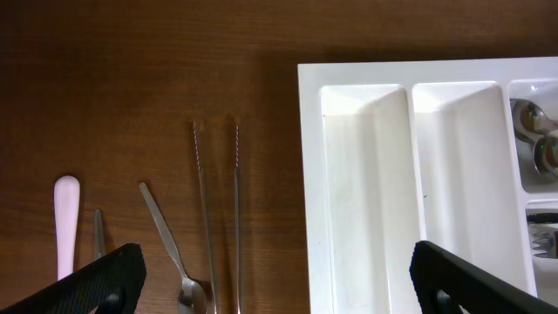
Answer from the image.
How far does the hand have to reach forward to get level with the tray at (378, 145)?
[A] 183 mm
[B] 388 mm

[A]

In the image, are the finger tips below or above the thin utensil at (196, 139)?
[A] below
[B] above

[A]

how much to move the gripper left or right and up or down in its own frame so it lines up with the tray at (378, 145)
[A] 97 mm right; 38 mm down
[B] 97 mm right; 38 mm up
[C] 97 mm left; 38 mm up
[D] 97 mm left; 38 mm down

[A]

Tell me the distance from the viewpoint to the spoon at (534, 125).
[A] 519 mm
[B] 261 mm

[B]

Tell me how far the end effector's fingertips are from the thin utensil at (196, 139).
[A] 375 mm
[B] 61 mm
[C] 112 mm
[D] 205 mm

[D]

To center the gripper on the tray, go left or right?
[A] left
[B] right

[B]

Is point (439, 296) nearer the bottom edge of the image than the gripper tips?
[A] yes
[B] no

[A]

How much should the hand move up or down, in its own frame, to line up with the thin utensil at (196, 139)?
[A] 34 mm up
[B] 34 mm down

[B]

